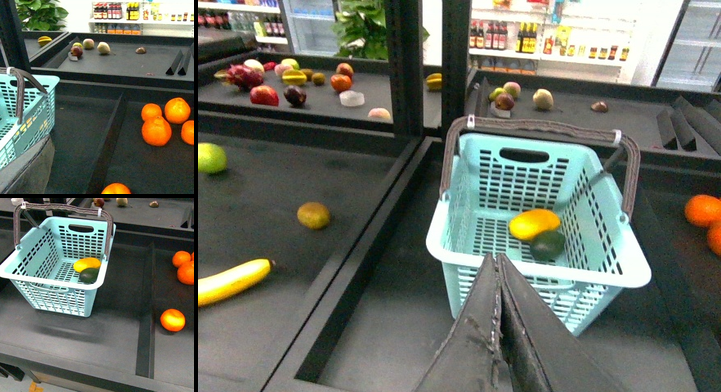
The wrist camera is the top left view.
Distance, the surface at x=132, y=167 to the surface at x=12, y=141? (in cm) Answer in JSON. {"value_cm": 34.0}
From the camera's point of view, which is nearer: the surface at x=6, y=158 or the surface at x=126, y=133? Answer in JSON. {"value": "surface at x=6, y=158"}
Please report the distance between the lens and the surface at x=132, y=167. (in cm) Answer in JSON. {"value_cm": 60.4}
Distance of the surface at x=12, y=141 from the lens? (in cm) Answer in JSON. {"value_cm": 47.7}
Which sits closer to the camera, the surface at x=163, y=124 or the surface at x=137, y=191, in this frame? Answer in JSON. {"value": "surface at x=137, y=191"}
